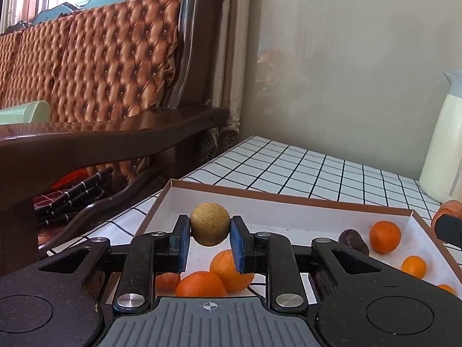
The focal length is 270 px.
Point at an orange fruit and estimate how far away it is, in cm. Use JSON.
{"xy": [235, 281], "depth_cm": 20.4}
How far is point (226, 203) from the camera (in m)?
0.312
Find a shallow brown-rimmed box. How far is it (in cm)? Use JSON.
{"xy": [300, 218], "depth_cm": 30.1}
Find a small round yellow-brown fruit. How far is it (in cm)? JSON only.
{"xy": [209, 218], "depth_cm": 13.8}
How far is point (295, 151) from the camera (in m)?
0.598
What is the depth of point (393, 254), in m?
0.261
